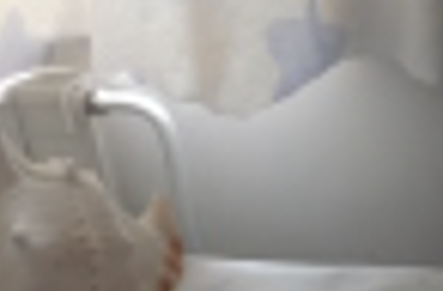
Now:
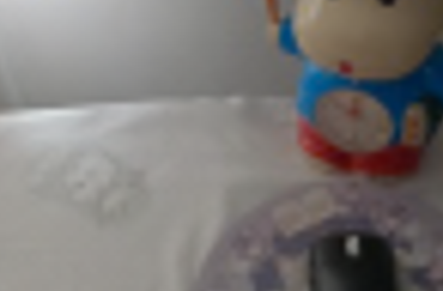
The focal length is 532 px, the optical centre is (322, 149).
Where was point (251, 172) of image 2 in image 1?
out of view
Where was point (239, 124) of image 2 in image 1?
out of view
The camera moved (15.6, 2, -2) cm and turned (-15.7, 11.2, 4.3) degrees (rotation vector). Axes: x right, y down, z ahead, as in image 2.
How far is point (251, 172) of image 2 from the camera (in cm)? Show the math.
Same point in image 1: out of view, so can't triangulate
Estimated depth ≈ 46.4 cm
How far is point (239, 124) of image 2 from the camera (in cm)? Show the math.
Same point in image 1: out of view, so can't triangulate
Estimated depth ≈ 50.9 cm
